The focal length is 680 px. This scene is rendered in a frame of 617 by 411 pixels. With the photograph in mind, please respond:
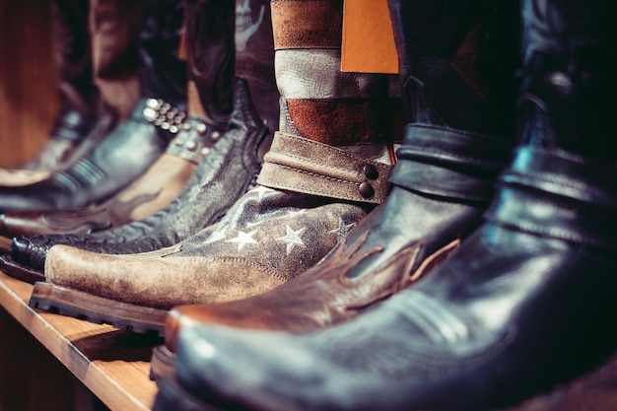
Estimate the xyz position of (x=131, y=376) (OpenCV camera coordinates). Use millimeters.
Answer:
(-163, 158, 630)

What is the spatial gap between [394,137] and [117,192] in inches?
31.2

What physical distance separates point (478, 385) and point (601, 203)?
0.44ft

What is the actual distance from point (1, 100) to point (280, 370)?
7.68 feet

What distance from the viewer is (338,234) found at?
756 millimetres

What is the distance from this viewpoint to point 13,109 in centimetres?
245

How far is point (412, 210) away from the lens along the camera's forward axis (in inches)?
21.5

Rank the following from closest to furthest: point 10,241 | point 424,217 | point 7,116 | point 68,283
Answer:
point 424,217
point 68,283
point 10,241
point 7,116

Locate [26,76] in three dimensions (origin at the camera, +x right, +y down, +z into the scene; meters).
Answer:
(-1.02, -0.47, 2.46)

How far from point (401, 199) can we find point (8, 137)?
2223 millimetres

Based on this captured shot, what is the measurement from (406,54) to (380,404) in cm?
30

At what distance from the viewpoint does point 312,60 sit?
78 centimetres

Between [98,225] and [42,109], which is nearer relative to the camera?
[98,225]

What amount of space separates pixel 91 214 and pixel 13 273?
0.25 metres

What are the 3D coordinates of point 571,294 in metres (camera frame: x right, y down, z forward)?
(0.16, 0.05, 0.42)

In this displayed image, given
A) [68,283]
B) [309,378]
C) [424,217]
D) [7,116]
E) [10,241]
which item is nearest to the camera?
[309,378]

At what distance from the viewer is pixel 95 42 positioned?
1659mm

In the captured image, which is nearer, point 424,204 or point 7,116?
point 424,204

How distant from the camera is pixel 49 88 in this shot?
253 cm

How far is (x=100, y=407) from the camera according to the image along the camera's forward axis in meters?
1.21

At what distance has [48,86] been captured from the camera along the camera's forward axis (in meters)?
2.52

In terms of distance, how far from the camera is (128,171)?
56.4 inches

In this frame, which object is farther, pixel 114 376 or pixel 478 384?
pixel 114 376
